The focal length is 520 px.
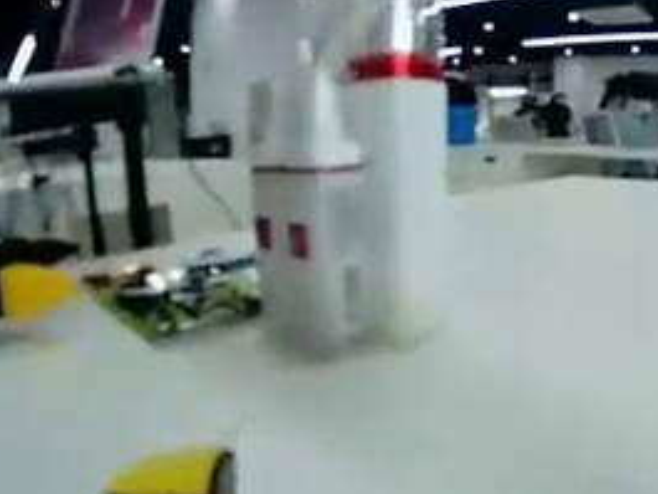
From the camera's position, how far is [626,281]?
29.7cm

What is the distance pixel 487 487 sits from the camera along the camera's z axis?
13.2cm

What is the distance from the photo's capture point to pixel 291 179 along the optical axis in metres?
0.219

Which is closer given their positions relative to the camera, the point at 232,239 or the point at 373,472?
the point at 373,472

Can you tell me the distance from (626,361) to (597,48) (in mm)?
5349

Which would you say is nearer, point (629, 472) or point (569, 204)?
point (629, 472)

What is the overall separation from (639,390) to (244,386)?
0.158m

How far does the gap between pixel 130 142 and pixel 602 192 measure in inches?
29.12

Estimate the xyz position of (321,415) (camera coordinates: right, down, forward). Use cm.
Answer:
(-0.5, 6.1, 18.3)

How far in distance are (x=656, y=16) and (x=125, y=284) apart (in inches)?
217.91

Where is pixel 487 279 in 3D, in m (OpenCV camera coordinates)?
(0.105, 0.022, 0.335)

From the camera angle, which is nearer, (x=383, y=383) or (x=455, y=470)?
(x=455, y=470)

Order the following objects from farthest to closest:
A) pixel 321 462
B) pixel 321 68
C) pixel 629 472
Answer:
pixel 321 68
pixel 321 462
pixel 629 472

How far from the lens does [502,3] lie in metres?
4.711

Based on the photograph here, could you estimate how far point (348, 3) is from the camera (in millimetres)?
234

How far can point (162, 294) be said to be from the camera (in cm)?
33.0

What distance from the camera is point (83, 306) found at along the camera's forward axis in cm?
32.6

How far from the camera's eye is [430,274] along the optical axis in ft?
0.753

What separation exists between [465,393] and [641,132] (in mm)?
3537

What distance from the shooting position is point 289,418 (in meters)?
0.182

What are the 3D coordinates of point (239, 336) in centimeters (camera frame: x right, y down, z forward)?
(-4.8, 4.5, 26.5)

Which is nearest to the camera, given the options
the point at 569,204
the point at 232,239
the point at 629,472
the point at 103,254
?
the point at 629,472

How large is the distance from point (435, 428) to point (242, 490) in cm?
6.8
